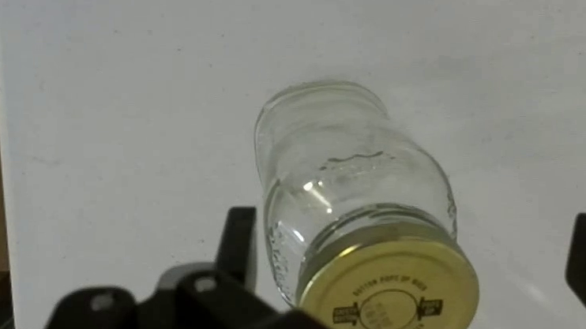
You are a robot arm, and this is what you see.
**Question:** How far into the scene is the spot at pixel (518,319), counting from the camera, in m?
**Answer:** 0.433 metres.

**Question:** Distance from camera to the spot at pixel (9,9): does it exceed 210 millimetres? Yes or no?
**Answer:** Yes.

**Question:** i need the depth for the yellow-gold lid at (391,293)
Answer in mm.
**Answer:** 200 millimetres.

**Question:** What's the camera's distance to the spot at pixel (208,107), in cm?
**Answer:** 35.1 centimetres.

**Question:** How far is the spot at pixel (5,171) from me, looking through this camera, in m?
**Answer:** 0.356 metres.

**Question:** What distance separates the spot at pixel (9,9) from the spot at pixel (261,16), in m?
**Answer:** 0.137 metres.

